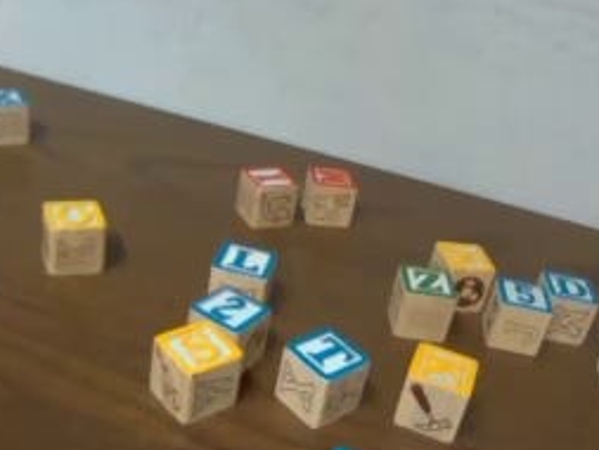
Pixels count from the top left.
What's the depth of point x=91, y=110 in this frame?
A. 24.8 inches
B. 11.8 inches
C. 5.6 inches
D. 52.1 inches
A

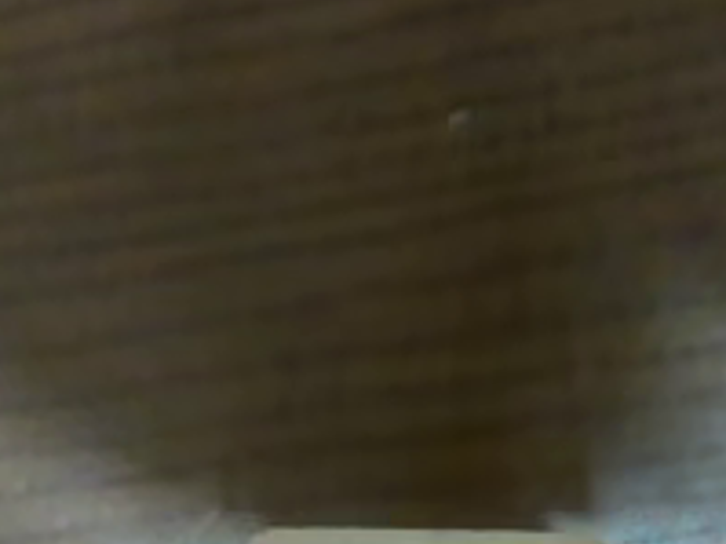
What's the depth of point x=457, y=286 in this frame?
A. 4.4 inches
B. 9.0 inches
A

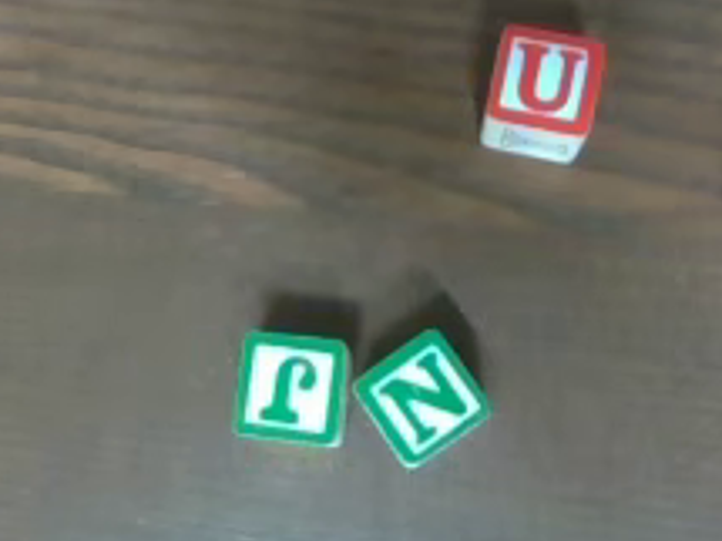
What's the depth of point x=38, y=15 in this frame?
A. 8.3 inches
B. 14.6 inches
B

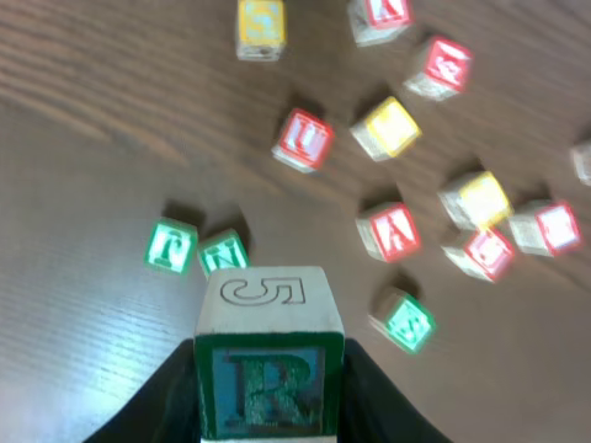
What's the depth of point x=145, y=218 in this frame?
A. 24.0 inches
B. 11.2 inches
B

